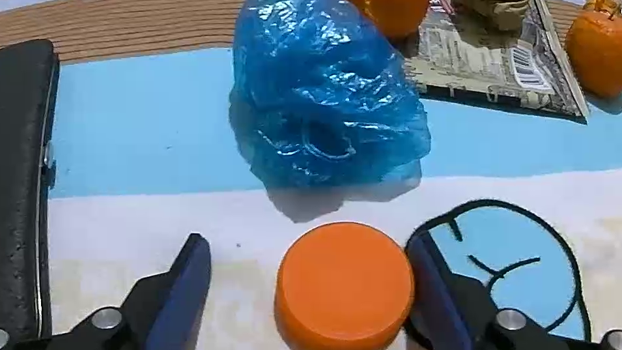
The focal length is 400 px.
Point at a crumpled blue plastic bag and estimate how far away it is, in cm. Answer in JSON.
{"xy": [324, 89], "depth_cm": 12.8}
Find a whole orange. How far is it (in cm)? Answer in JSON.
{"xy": [603, 49], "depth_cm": 16.8}
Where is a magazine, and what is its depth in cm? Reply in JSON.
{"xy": [503, 60], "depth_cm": 18.9}
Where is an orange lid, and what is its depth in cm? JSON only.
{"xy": [344, 293], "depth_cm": 10.4}
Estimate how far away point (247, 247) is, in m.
0.125
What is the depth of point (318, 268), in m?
0.108
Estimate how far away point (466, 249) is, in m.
0.126
